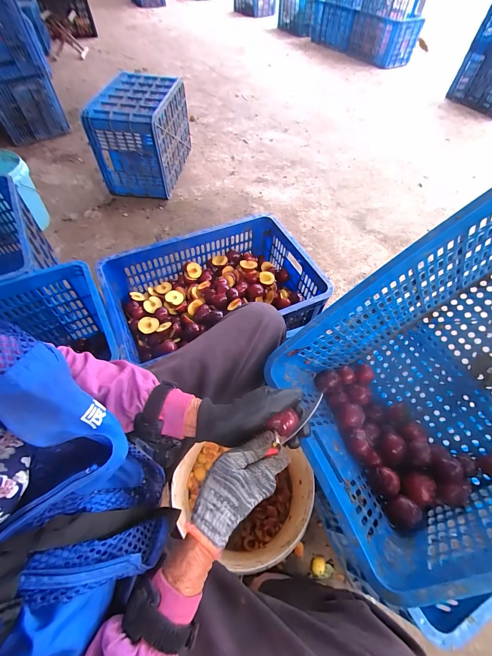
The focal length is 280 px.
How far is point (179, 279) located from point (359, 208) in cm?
104.2

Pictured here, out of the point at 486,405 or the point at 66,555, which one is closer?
the point at 66,555

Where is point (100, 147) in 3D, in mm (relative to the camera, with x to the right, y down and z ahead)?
(-649, -807, 1270)

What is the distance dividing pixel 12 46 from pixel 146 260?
1.625 meters

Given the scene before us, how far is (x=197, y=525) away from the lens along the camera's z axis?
289 millimetres

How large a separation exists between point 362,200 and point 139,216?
3.681 ft

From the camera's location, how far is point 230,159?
5.440 ft

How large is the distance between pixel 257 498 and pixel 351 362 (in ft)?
1.598

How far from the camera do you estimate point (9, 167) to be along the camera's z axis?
118.3 cm

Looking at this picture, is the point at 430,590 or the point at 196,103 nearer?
the point at 430,590

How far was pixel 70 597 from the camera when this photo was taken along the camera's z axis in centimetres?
25.5

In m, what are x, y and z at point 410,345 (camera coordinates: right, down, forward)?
(0.392, 0.041, 0.675)

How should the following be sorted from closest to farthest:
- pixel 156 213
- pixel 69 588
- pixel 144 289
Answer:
pixel 69 588
pixel 144 289
pixel 156 213

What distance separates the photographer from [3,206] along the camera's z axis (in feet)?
3.359

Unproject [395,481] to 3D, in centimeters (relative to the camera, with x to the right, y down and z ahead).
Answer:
(27.6, 28.3, 52.5)

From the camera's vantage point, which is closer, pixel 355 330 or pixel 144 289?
pixel 355 330

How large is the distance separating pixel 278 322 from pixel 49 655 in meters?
0.487

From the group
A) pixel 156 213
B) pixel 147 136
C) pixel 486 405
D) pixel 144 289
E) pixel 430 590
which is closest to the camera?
pixel 430 590

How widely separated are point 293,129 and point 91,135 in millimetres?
1354

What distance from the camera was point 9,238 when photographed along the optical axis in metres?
1.105

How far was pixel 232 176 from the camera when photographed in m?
1.576

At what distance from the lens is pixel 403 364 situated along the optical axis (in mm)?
670

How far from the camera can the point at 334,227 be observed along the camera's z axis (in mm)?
1346
